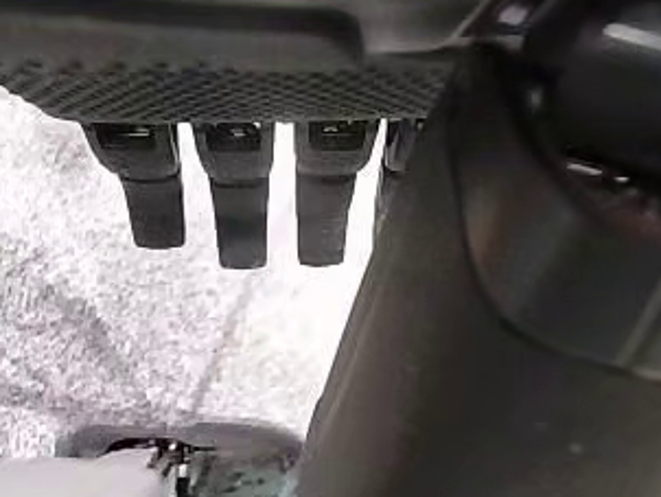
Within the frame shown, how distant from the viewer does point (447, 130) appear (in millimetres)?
62

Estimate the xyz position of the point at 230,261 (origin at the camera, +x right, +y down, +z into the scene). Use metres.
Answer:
(-0.029, 0.004, 0.189)

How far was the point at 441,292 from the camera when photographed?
2.28 inches

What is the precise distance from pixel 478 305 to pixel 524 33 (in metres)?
0.025

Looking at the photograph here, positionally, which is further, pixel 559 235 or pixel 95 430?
pixel 95 430

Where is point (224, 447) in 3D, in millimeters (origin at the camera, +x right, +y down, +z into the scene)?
(-77, 145, 470)

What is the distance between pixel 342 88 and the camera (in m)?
0.090

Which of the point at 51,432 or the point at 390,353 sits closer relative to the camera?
the point at 390,353

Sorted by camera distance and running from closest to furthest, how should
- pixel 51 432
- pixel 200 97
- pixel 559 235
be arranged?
pixel 559 235 < pixel 200 97 < pixel 51 432

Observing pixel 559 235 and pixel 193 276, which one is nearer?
pixel 559 235

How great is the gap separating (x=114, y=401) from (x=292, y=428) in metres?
0.131

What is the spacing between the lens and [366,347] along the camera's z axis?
0.066 meters

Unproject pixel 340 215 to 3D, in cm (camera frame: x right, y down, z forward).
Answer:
(0.2, -0.8, 17.7)

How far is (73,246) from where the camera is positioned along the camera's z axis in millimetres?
477

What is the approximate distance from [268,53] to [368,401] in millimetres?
36

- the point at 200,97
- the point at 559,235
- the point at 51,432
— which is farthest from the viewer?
the point at 51,432

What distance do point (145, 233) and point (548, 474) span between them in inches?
5.36

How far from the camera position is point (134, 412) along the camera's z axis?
46.1 cm

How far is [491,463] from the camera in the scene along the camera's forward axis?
0.060 metres

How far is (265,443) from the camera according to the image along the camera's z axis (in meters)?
0.479

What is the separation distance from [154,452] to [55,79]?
400 millimetres

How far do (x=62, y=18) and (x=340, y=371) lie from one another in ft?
0.141

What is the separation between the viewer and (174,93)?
90mm
